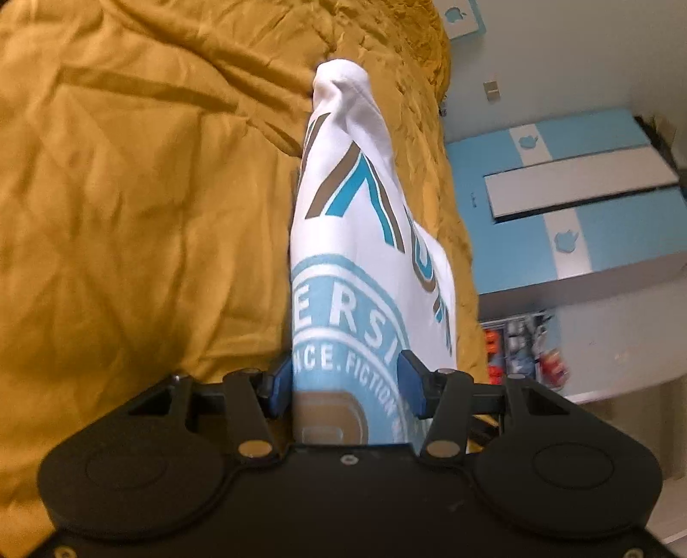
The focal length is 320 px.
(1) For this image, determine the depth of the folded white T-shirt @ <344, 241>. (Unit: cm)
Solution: 16.3 cm
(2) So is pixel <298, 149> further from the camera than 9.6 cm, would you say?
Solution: yes
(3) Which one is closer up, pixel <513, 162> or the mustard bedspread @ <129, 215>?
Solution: the mustard bedspread @ <129, 215>
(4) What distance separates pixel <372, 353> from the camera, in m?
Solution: 0.153 m
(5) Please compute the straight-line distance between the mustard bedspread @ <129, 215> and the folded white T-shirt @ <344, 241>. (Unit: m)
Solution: 0.104 m
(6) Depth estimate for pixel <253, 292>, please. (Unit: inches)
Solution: 5.4 in
